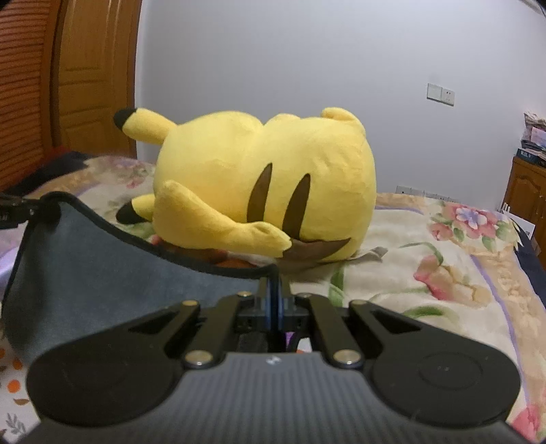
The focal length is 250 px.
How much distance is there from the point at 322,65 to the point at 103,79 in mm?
1363

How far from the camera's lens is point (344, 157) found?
318 mm

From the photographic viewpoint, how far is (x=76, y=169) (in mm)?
628

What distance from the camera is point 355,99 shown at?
1.184 meters

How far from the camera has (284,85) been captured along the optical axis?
1253mm

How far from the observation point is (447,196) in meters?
1.230

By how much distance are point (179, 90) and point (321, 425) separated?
5.808 feet

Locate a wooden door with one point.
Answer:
[91,79]

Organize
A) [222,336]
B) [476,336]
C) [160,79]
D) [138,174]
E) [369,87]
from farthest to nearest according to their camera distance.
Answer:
[160,79] > [369,87] > [138,174] > [476,336] > [222,336]

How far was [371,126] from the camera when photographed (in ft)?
3.999

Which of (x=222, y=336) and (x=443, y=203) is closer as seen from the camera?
(x=222, y=336)

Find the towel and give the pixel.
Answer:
[102,273]

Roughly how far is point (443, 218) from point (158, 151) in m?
1.737

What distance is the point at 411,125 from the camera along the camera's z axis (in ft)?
3.759

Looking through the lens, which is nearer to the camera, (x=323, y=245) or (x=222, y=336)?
(x=222, y=336)

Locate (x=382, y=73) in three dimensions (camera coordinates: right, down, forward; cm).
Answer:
(57.2, -79.6, 107.7)

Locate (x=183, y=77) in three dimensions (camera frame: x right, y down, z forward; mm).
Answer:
(-586, -950, 1365)

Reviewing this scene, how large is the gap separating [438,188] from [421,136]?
0.318 metres

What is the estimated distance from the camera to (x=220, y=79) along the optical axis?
132.4 centimetres
